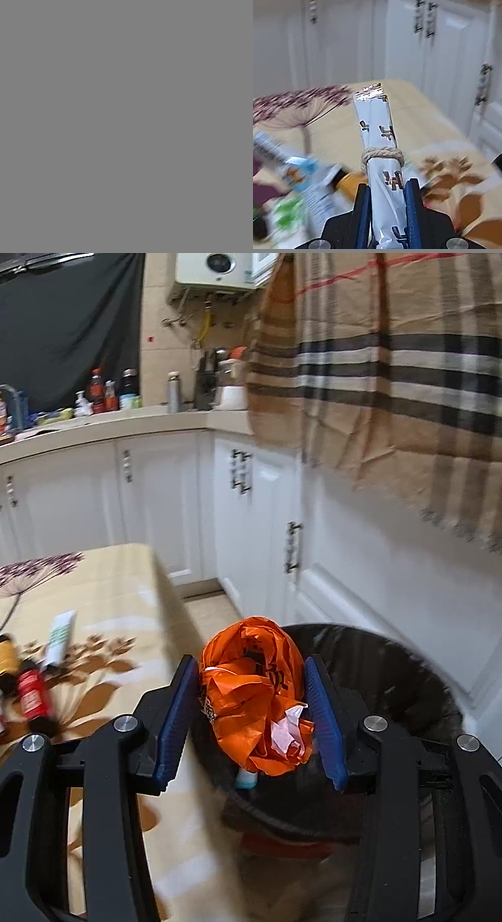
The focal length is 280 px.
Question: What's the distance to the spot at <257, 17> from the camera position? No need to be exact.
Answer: 93cm

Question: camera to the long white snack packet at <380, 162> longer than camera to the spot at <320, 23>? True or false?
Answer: false

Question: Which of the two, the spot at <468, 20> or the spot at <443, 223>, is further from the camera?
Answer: the spot at <468, 20>

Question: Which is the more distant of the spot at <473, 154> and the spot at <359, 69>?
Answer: the spot at <359, 69>

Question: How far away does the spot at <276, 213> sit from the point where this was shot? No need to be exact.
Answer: 20cm

